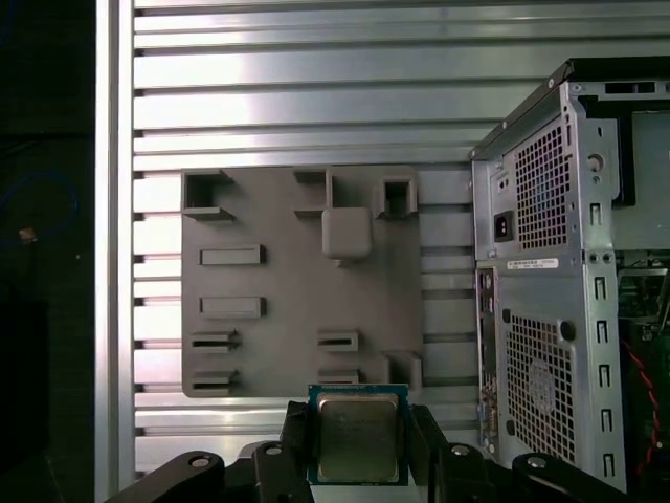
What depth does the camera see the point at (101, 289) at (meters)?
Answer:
About 0.384 m
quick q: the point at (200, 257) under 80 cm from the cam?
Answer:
Yes
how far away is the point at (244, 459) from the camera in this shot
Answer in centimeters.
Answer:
About 11.1 cm
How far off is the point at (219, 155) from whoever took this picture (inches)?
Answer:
About 15.4 in
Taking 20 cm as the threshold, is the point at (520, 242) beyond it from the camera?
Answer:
Yes
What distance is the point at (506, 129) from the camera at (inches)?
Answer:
About 11.8 in
